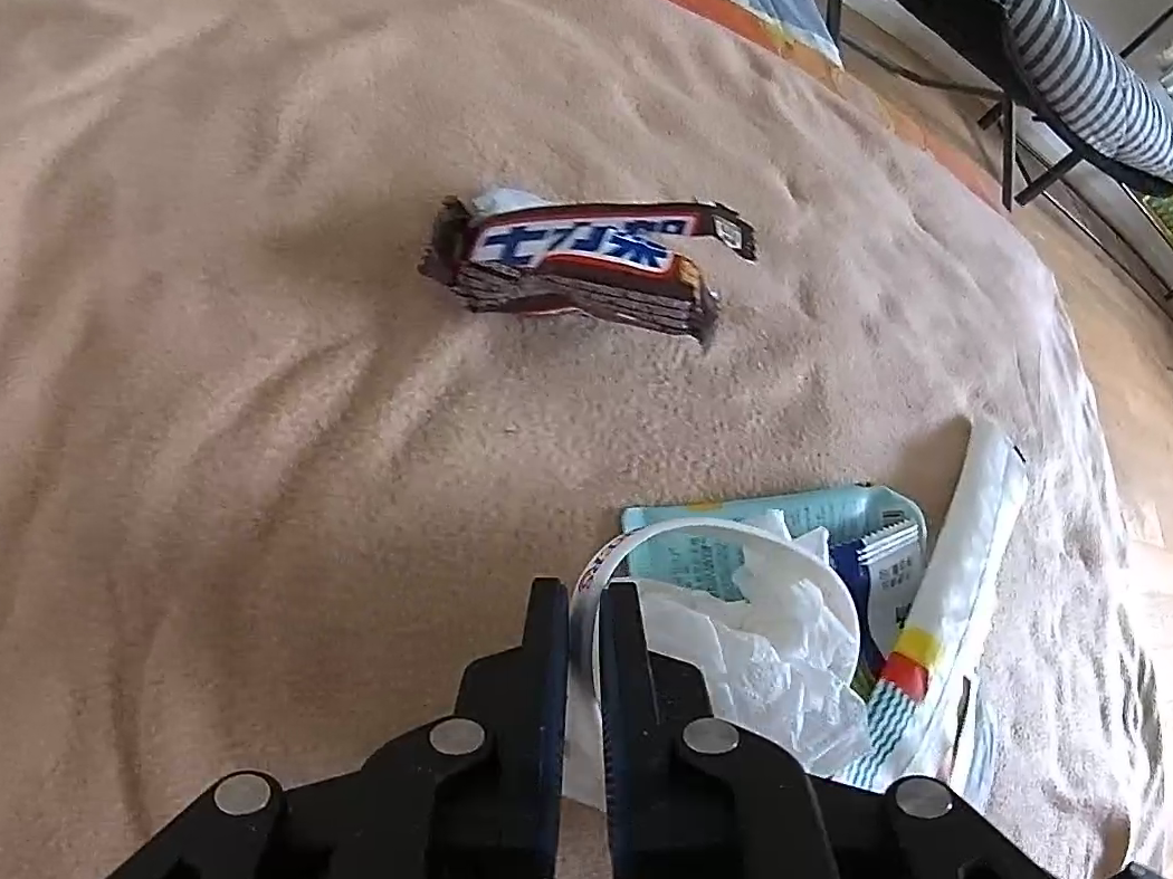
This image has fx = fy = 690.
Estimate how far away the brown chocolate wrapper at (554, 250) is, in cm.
17.1
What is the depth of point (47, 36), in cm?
14.1
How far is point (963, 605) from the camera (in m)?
0.174
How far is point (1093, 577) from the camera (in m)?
0.280
